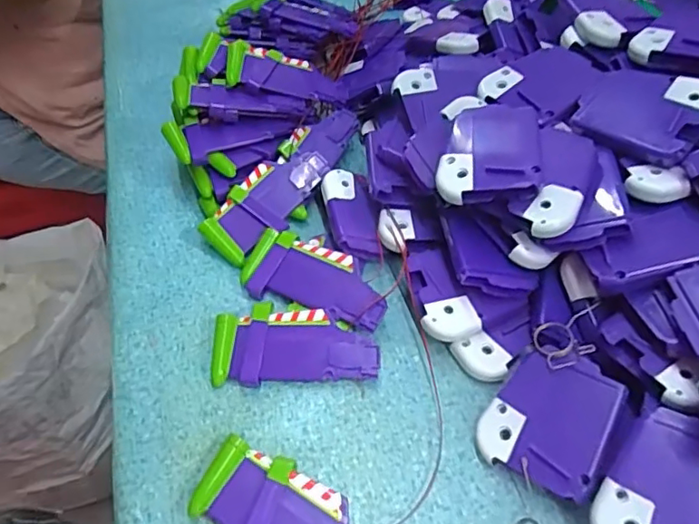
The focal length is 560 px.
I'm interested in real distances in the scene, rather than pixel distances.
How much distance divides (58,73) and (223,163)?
0.422 meters

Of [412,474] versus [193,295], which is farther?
[193,295]

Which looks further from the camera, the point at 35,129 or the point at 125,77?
the point at 35,129

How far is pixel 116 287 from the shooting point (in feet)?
1.138

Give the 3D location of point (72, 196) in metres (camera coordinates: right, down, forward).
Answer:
(-0.392, -0.093, 0.766)

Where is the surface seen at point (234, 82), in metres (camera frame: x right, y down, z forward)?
(-0.081, -0.125, 0.375)

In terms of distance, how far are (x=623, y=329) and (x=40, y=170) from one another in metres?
0.692

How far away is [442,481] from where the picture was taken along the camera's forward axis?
0.286 meters

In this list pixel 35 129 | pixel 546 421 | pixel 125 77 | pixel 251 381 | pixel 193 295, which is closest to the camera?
pixel 546 421

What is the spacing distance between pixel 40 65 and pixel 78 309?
0.978ft

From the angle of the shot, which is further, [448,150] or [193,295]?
[193,295]

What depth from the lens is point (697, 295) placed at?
0.869ft

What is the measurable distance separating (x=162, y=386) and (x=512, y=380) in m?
0.182

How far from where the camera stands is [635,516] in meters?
0.248

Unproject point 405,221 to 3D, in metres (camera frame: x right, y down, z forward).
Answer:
(0.033, -0.026, 0.341)

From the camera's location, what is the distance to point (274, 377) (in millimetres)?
309

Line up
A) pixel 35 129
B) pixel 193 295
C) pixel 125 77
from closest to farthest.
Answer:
pixel 193 295
pixel 125 77
pixel 35 129

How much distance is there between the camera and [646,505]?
24.7cm

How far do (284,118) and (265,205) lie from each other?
2.64 inches

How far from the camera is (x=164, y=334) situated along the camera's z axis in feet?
1.072

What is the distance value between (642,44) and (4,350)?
782mm

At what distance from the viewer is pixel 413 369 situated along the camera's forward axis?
0.317 m

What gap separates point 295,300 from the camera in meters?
0.331
